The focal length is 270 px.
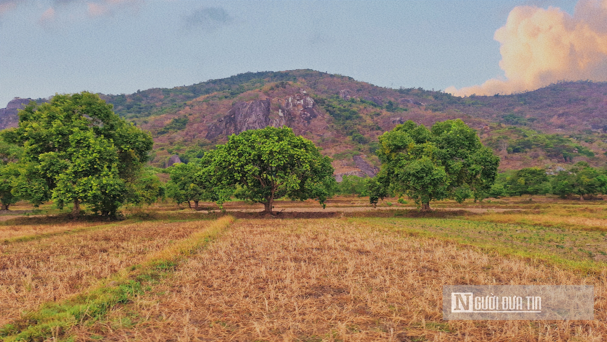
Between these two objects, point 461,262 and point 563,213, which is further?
point 563,213

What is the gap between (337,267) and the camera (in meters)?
11.6

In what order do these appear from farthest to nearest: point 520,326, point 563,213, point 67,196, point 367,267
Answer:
point 563,213, point 67,196, point 367,267, point 520,326

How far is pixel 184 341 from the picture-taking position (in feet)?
18.5

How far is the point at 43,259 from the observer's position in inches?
531

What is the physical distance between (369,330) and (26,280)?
12437 millimetres

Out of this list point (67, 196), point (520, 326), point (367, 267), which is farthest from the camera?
point (67, 196)

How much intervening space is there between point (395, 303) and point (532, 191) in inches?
3714

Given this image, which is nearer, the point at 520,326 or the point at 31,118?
the point at 520,326

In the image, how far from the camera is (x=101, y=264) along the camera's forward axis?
40.3 feet

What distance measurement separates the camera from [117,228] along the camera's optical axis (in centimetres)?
2561

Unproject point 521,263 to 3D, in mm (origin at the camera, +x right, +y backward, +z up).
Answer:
(9799, -11938, -4168)

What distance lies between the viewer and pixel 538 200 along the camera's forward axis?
70.8m

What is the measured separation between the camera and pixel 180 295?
27.7 ft

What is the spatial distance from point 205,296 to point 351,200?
7367 centimetres

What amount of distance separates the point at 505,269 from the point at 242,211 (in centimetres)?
3904

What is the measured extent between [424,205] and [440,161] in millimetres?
6984

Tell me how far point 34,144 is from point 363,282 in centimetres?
3813

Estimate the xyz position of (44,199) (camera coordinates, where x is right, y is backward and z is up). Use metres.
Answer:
(-27.80, -28.52, -3.10)

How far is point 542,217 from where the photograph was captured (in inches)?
1265

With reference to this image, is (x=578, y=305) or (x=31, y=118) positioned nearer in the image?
(x=578, y=305)

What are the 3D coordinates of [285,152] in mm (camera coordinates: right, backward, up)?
(-2290, -33562, 2348)

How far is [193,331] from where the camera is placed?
6.14m
